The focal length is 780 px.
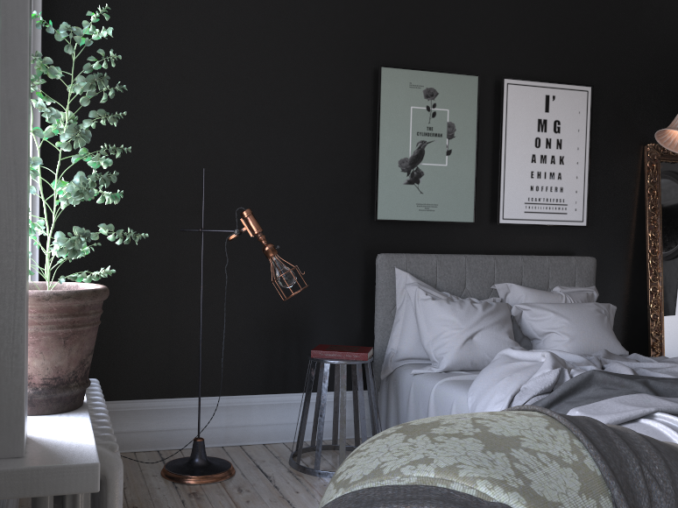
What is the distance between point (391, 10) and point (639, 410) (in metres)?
3.29

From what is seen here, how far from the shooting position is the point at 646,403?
137 inches

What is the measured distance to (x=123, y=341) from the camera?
488cm

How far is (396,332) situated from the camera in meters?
5.23

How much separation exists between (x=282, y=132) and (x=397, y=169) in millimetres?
853

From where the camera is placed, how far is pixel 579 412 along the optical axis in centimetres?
339

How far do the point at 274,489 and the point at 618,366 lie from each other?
200 cm

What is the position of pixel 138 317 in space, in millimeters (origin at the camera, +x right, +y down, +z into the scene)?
(-1282, 407, 4913)

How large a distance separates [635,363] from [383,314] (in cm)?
162

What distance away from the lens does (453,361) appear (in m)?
4.80

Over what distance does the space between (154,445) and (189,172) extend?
5.83 feet

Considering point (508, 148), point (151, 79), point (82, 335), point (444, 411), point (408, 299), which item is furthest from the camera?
point (508, 148)

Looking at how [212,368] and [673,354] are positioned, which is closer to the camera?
[212,368]

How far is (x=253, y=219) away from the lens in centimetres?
442

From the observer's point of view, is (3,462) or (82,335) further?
(82,335)

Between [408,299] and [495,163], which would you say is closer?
[408,299]

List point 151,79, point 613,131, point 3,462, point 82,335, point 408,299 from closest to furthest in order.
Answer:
1. point 3,462
2. point 82,335
3. point 151,79
4. point 408,299
5. point 613,131

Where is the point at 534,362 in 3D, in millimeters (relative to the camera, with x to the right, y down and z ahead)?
(1060, 587, 4265)

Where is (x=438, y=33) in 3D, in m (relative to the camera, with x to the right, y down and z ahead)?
(0.70, -1.57, 5.59)

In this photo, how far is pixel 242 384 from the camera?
5.16 meters

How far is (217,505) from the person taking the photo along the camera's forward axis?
157 inches

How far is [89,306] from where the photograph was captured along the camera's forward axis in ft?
6.88

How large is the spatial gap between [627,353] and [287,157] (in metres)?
2.62
